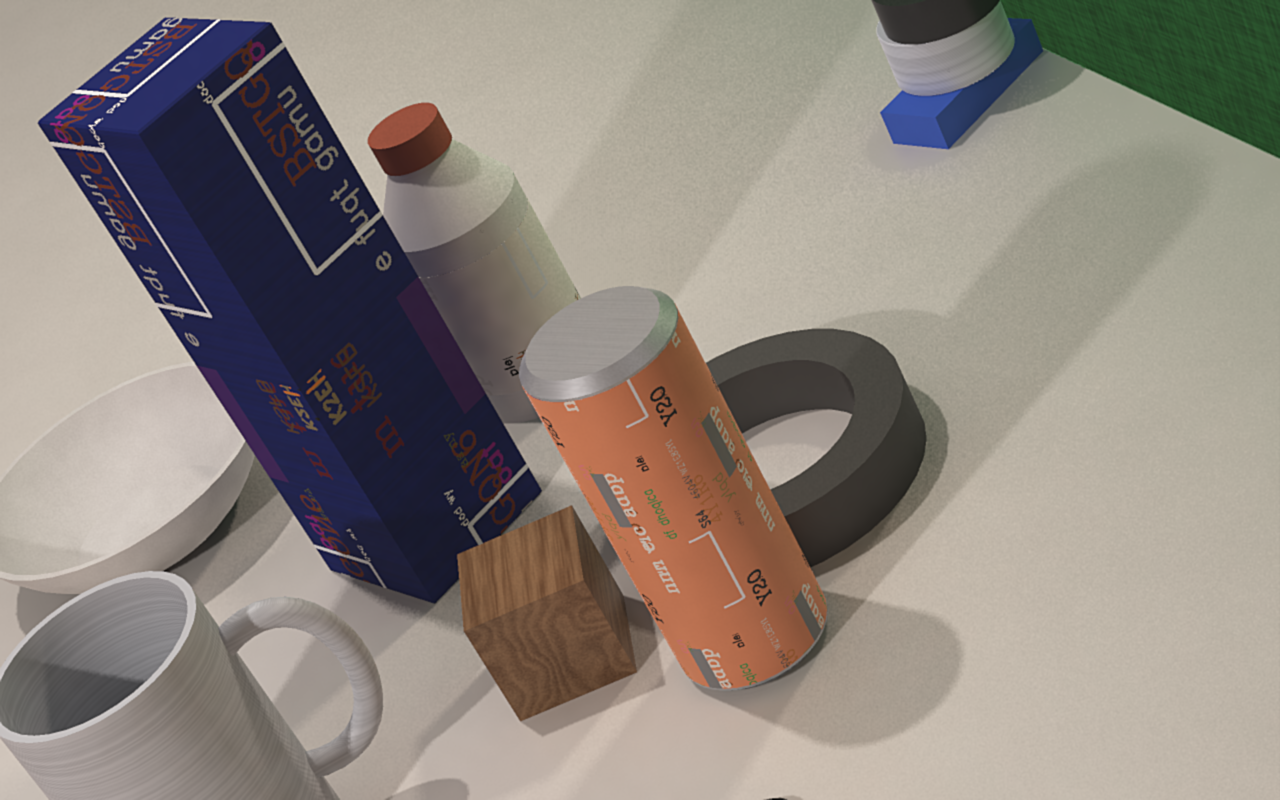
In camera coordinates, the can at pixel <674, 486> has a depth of 0.74 m.
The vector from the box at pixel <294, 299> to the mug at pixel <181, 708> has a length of 0.16 m.
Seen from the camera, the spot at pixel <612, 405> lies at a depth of 0.72 m.
